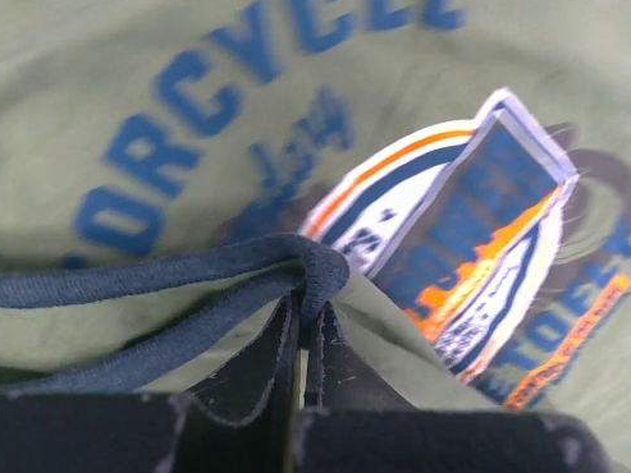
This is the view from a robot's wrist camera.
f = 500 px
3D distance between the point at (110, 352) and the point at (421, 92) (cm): 14.8
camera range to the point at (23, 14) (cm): 14.2
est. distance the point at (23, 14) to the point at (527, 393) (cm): 28.4
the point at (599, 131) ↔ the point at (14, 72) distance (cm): 22.2
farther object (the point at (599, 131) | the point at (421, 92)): point at (599, 131)
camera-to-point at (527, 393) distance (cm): 27.6
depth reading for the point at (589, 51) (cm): 19.8
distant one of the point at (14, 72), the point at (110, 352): point at (110, 352)
